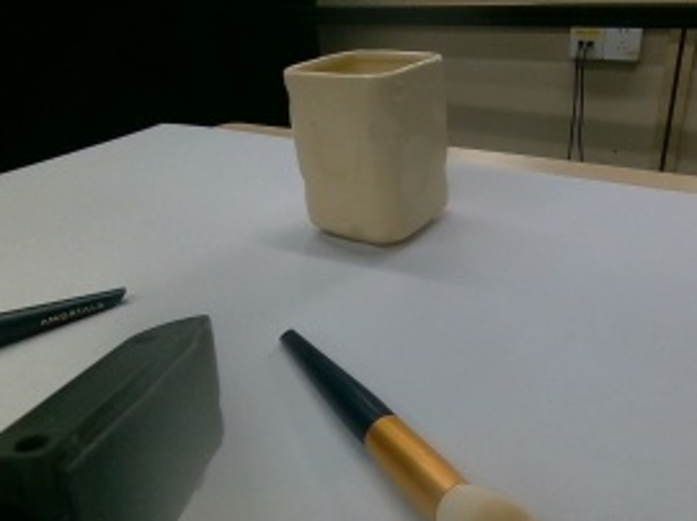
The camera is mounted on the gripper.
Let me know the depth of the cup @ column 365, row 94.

312 mm

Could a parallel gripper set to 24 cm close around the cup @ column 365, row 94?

yes

